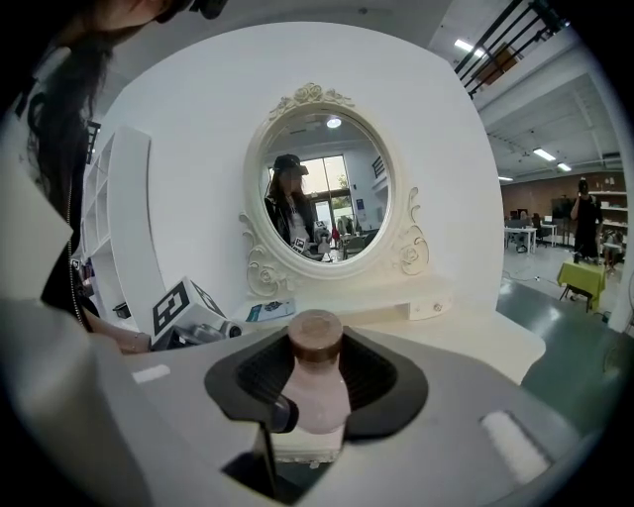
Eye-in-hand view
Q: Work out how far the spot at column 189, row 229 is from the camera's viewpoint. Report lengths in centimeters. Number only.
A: 53.5
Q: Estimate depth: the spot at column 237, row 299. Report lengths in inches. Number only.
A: 21.6
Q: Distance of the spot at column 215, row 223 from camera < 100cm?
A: Yes.
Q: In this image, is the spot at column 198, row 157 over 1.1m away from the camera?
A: No.
